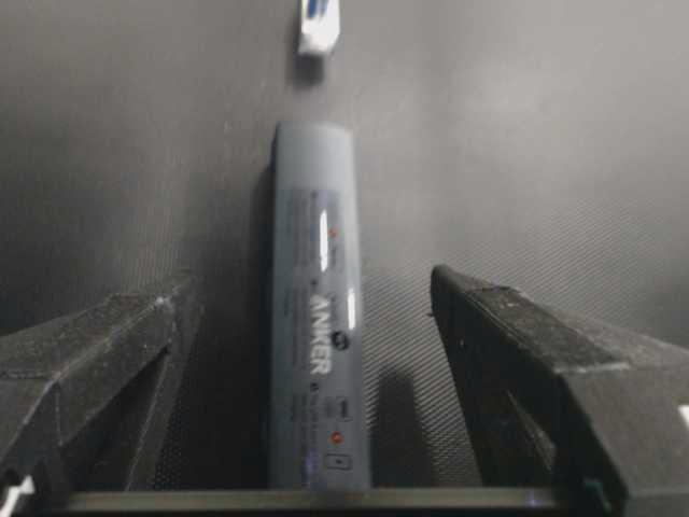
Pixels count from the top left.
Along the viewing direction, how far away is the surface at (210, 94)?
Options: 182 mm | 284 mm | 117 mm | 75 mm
182 mm
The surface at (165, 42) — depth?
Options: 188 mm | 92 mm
188 mm
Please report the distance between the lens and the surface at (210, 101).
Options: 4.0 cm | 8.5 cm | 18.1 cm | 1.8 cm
18.1 cm
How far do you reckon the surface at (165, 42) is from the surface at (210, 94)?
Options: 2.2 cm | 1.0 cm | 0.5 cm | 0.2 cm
2.2 cm
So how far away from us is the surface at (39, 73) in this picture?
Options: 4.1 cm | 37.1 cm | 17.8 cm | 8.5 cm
17.8 cm
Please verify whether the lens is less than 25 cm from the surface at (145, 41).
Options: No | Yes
Yes
